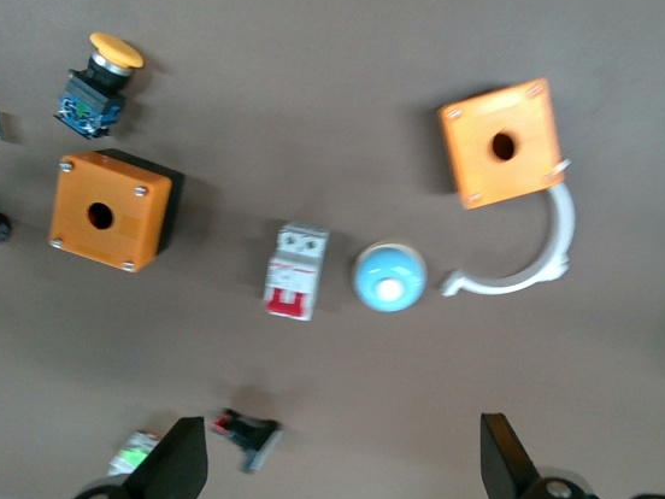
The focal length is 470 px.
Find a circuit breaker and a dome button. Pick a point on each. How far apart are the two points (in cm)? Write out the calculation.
Circuit breaker: pixel (295, 271), depth ≈ 37.2 cm
Dome button: pixel (389, 276), depth ≈ 40.0 cm
Offset across the image ≈ 7.6 cm
Depth offset = 40.0 - 37.2 = 2.8 cm
Straight-line distance = √(offset across the image² + depth offset²) = √(7.6² + 2.8²) = 8.1 cm
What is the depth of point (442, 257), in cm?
43.3
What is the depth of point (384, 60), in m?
0.382
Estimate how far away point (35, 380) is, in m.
0.485
